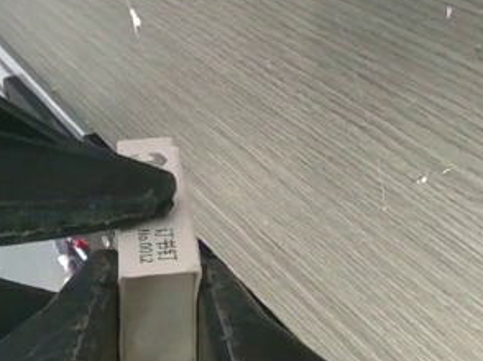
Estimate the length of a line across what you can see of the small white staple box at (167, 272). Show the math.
Physical size ≈ 1.4 cm
Edge pixels: (119, 273), (201, 272)
Size in pixels = √((201 - 119)² + (273 - 272)²) = 82 px
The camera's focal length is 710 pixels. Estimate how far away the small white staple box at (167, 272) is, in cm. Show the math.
Depth = focal length · physical size / size in pixels = 710 · 1.4 / 82 = 12.1 cm
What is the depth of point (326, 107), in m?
0.26
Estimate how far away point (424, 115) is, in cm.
22.4
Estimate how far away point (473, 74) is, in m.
0.20
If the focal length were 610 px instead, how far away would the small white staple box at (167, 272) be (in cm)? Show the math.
Depth = focal length · physical size / size in pixels = 610 · 1.4 / 82 = 10.4 cm
